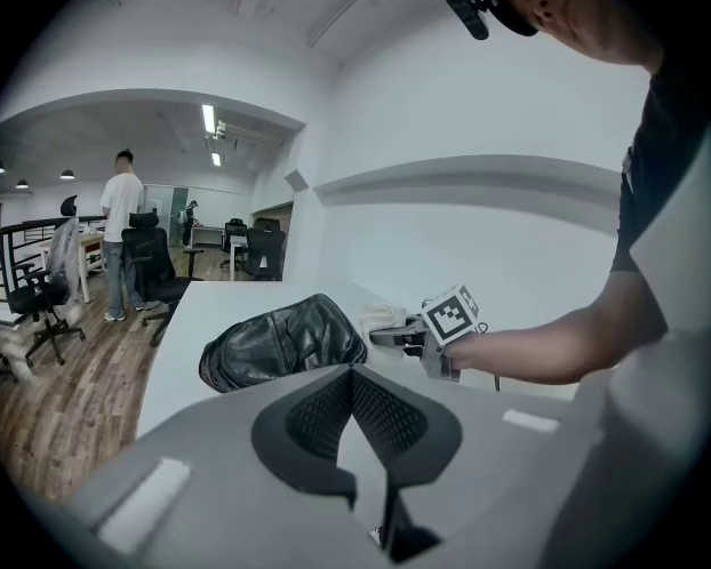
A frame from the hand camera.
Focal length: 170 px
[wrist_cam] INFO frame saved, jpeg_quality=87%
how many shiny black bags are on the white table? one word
One

Which one is less deep in the scene, pixel (410, 169) or pixel (345, 170)? Reply in plain English.
Pixel (410, 169).

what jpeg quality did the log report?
87%

Tell me: pixel (316, 255) or pixel (412, 154), which is nearer the camera? Reply in plain English.
Pixel (412, 154), it seems.

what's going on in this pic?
Someone at a white table holds a gripper with a black-and-white marker cube next to a shiny black bag, while other people stand in the office behind.

Report the depth difference of pixel (288, 280) with respect to the backpack at (280, 341). Reply in plain English.
1469 millimetres more distance.

Based on this photo, what's the distance between pixel (445, 139) and the backpack at (280, 341)? Reply in plain English.
About 965 millimetres apart.

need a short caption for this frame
A black bag on a white table in an office, with a hand-held gripper beside it.

